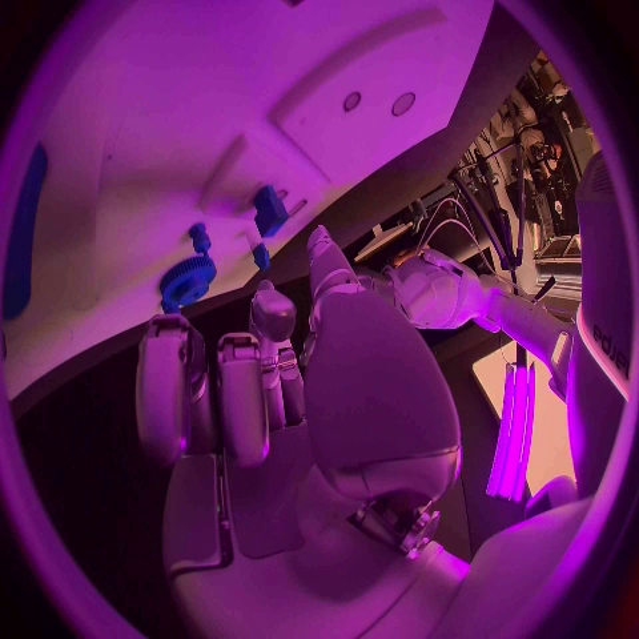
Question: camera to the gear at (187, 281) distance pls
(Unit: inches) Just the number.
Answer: 5.6

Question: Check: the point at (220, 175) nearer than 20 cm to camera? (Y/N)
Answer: Y.

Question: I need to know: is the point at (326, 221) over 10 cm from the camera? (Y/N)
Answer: Y.

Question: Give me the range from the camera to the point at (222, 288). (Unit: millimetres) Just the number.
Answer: 269

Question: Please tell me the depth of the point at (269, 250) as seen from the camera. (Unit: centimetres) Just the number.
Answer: 25.3

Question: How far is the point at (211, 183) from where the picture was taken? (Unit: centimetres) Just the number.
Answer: 8.5

